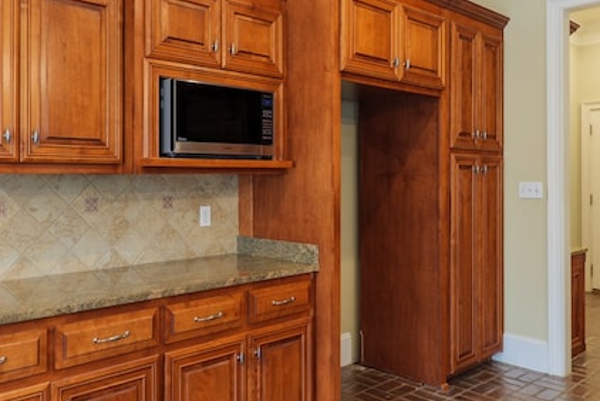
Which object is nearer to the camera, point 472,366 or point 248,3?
point 248,3

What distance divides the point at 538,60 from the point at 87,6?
3.14 meters

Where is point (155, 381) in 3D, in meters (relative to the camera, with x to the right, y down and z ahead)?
(-0.59, 0.74, 2.30)

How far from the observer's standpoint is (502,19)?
4.06 m

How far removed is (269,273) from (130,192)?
2.76 feet

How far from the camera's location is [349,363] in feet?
13.4

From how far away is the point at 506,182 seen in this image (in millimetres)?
4221

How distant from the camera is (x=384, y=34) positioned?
3076mm

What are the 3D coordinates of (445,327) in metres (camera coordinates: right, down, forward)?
(0.92, 0.80, 3.63)

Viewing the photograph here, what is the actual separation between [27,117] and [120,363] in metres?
1.05

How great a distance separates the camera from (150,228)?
2.92 m

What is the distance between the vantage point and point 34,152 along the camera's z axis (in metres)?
2.21

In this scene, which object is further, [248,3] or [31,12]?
[248,3]

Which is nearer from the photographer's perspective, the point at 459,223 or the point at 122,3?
the point at 122,3

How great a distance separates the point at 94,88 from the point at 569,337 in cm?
356

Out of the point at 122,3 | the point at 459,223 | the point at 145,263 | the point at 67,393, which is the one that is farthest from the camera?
the point at 459,223

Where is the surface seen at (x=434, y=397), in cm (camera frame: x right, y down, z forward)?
(83, 121, 357)

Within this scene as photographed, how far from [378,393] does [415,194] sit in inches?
50.6

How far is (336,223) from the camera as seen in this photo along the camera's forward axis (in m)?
2.87

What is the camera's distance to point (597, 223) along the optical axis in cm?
679

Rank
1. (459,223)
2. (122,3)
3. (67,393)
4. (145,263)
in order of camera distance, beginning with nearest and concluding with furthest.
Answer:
1. (67,393)
2. (122,3)
3. (145,263)
4. (459,223)

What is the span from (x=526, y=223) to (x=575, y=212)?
3194 millimetres

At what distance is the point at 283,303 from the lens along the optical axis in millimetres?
2785
